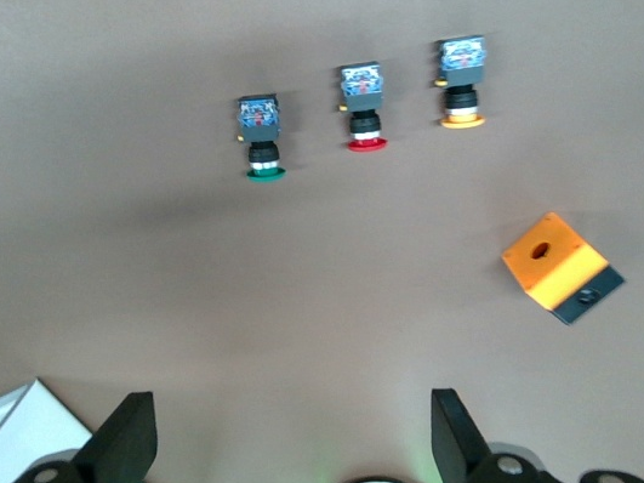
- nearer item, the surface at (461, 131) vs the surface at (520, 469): the surface at (520, 469)
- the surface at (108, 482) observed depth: 11.9 cm
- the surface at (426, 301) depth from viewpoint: 54.7 cm
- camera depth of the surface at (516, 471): 10.2 cm
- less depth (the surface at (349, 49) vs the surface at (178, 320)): the surface at (349, 49)
